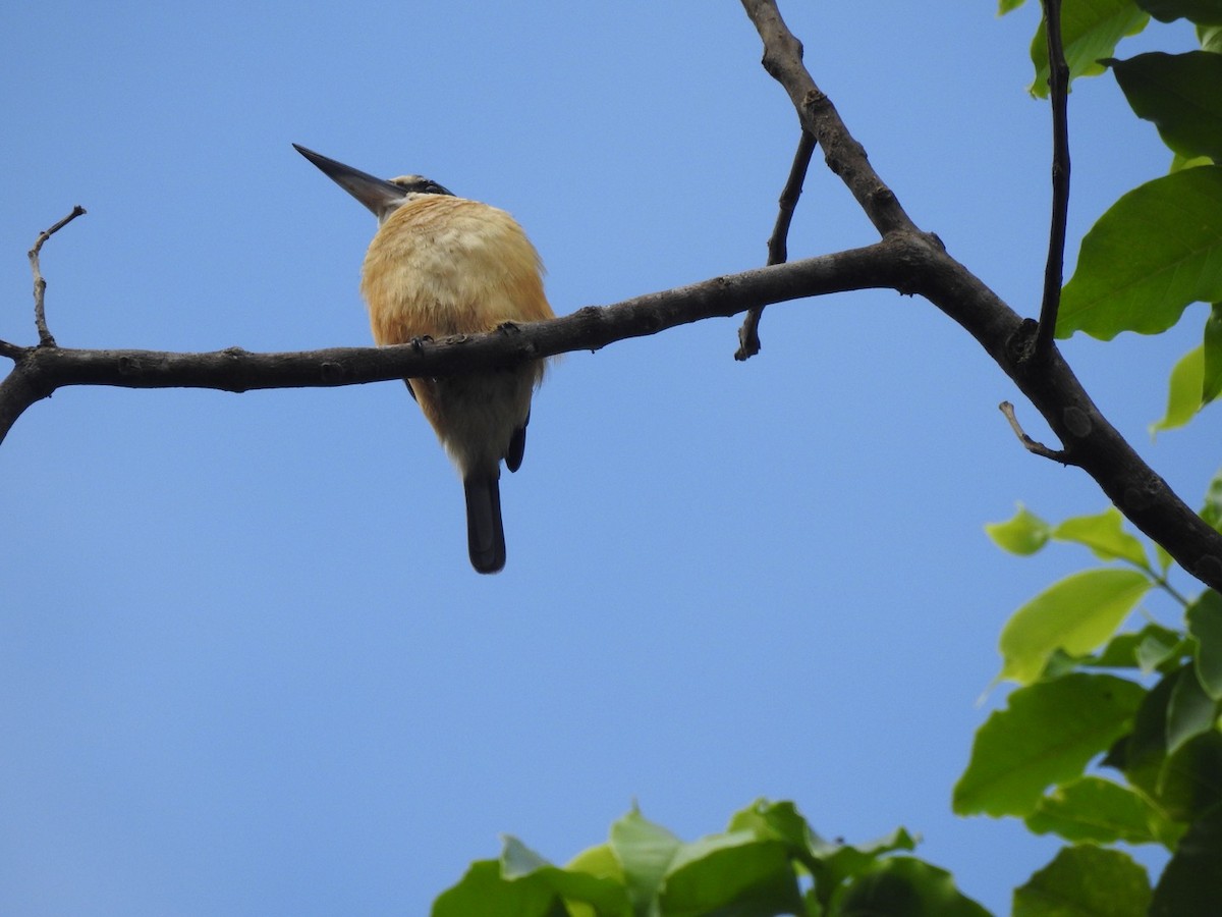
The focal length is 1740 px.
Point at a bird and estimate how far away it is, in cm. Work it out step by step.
Pixel: (454, 298)
Endpoints: (410, 176), (502, 564)
Apparent span = sqrt((502 - 410)^2 + (564 - 176)^2) = 399 px
Physical span ≈ 19.5 cm
Depth = focal length * physical span / apparent span = 1740 * 19.5 / 399 = 85.0 cm
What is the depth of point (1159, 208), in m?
0.470
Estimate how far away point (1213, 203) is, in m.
0.468
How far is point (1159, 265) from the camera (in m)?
0.475
